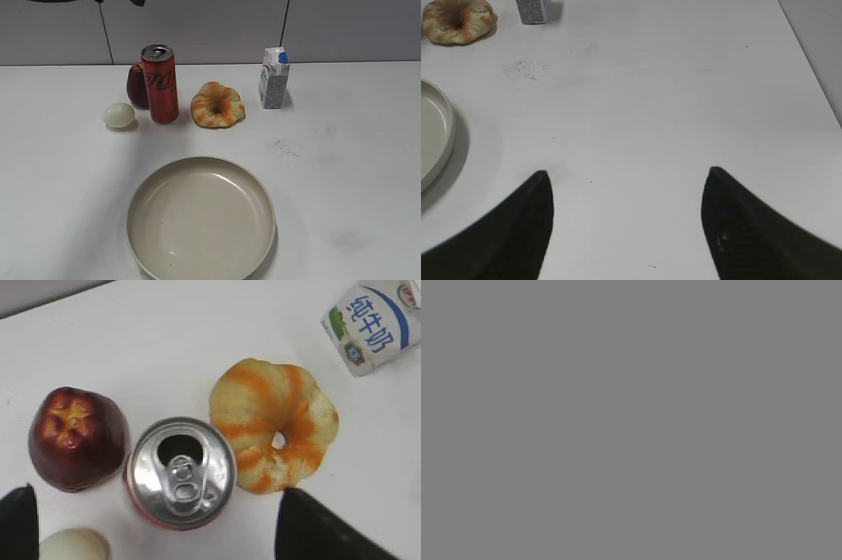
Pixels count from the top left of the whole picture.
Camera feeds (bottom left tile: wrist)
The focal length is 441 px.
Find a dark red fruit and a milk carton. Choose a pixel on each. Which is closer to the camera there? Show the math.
Dark red fruit: pixel (76, 437), depth ≈ 28.6 cm
Milk carton: pixel (377, 313), depth ≈ 33.8 cm
Compare the depths: 28.6 < 33.8
Closer: dark red fruit
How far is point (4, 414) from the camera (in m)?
0.36
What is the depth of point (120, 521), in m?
0.34
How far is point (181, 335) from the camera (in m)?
0.39
